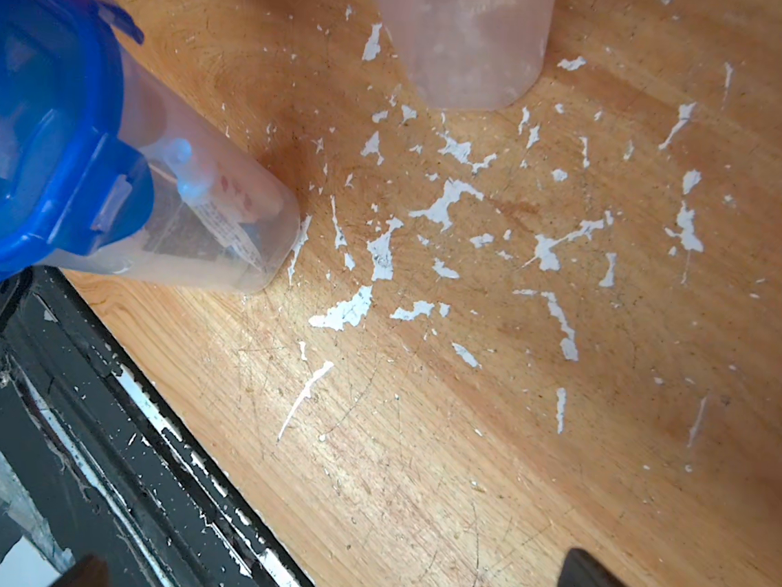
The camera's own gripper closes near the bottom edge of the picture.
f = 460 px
Say the move that gets the fingers lined up with the lid near (26, 181). Reply in plain English.

Correction is 8.9 centimeters to the left and 6.0 centimeters up.

In the direction the gripper is pointing, how far off is the lid near (26, 181)? Reply in plain English.

7.0 centimeters in the pointing direction.

